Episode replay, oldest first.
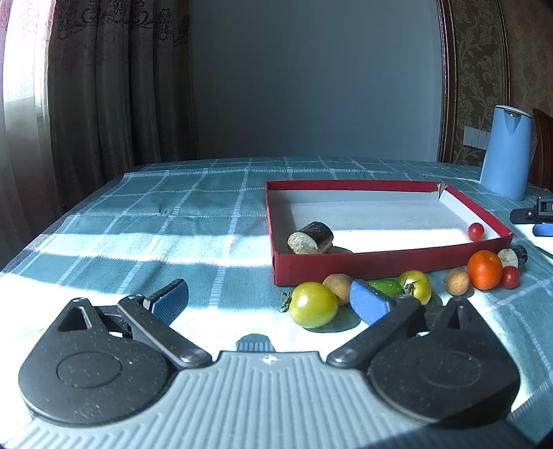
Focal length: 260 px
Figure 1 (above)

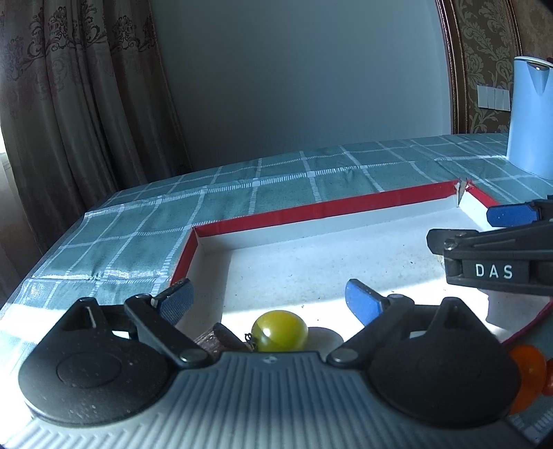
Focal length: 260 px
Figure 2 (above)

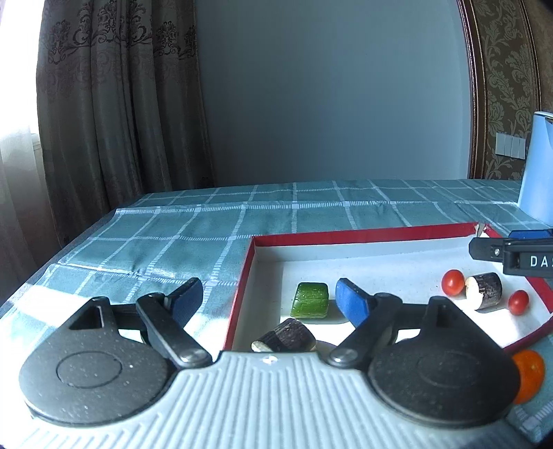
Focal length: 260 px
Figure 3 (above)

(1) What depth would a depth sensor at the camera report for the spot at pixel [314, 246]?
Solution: 29.6 cm.
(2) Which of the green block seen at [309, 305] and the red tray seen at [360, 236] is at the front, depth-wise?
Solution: The green block.
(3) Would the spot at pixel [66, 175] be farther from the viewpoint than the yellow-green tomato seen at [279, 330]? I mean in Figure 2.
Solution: Yes.
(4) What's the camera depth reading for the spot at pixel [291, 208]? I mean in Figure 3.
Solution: 45.4 cm.
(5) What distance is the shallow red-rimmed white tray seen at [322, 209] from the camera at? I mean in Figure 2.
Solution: 26.2 cm.
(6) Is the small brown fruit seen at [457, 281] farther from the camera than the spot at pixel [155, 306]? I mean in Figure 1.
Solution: Yes.
